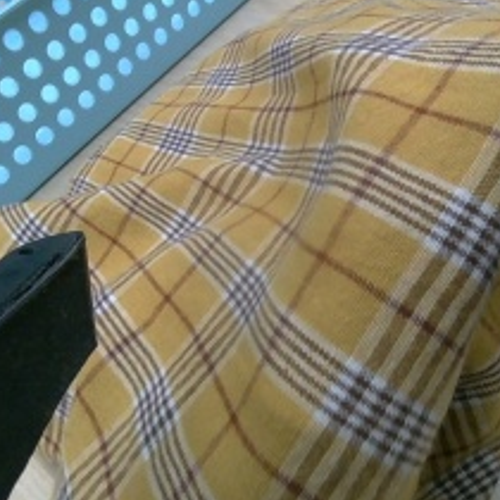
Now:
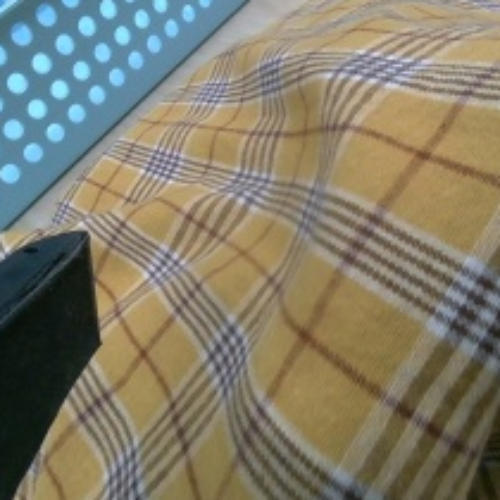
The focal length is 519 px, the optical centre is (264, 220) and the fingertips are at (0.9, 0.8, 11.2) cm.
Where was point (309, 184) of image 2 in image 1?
[319, 146]
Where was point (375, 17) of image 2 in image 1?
[376, 6]
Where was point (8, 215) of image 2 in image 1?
[24, 191]
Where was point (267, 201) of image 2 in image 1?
[278, 167]
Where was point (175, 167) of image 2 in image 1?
[188, 143]
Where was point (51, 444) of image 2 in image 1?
[83, 377]
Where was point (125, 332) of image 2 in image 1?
[149, 281]
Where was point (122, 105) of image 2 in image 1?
[130, 93]
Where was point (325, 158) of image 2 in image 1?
[335, 119]
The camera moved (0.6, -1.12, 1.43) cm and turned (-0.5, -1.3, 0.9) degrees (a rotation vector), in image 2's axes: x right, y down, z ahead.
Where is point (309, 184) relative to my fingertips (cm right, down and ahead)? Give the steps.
Same point in image 1: (319, 146)
Lens distortion: small
Without the rotation = (319, 146) rotated by (0.5, 1.3, -0.9) degrees = (330, 140)
Parallax in y = 140 − 184 = -44 px
Pixels from centre = 140 − 220 = -80 px
Depth = (focal length × move down − pixels from centre × move ahead) / parallax = (519 × (-1.12) − (-80) × 1.43) / (-44) = (-581.28 − (-114.4)) / (-44) = -466.88 / (-44) = 10.6 cm
Right of the camera = (x − centre x) × depth / focal length = (309 − 264) × 10.6 / 519 = 0.9 cm
Down from the camera = (y − centre y) × depth / focal length = (184 − 220) × 10.6 / 519 = -0.7 cm
From the fingertips = (right, down, depth) − fingertips = (0.9, -0.7, 10.6) − (0.9, 0.8, 11.2) = (0.0, -1.5, -0.6) cm
Is that point where the fingertips would close? maybe
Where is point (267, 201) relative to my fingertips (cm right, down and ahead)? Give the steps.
Same point in image 1: (278, 167)
Lens distortion: small
Without the rotation = (278, 167) rotated by (0.5, 1.3, -0.9) degrees = (289, 162)
Parallax in y = 162 − 201 = -39 px
Pixels from centre = 162 − 220 = -58 px
Depth = (focal length × move down − pixels from centre × move ahead) / parallax = (519 × (-1.12) − (-58) × 1.43) / (-39) = (-581.28 − (-82.94)) / (-39) = -498.34 / (-39) = 12.8 cm
Right of the camera = (x − centre x) × depth / focal length = (267 − 264) × 12.8 / 519 = 0.1 cm
Down from the camera = (y − centre y) × depth / focal length = (201 − 220) × 12.8 / 519 = -0.5 cm
From the fingertips = (right, down, depth) − fingertips = (0.1, -0.5, 12.8) − (0.9, 0.8, 11.2) = (-0.8, -1.3, 1.6) cm
Is that point where the fingertips would close? no
